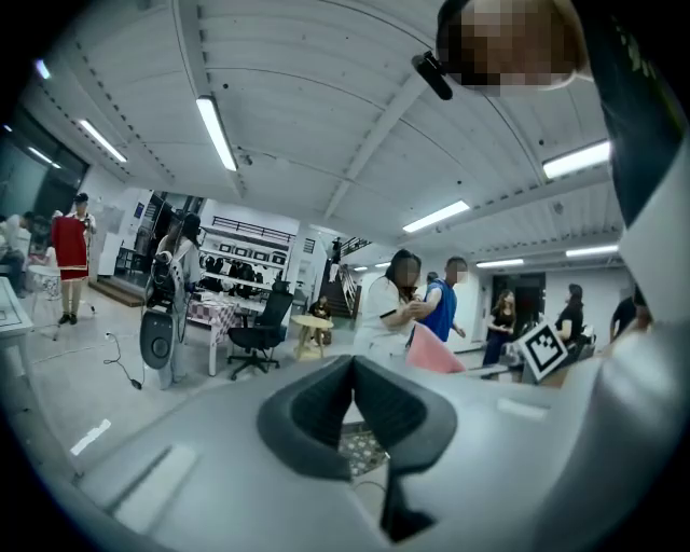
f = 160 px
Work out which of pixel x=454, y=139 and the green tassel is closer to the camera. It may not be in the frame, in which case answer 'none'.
none

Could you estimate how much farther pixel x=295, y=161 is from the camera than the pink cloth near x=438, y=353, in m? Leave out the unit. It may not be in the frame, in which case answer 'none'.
1.79

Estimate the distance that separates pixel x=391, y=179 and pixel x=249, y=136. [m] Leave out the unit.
2.05

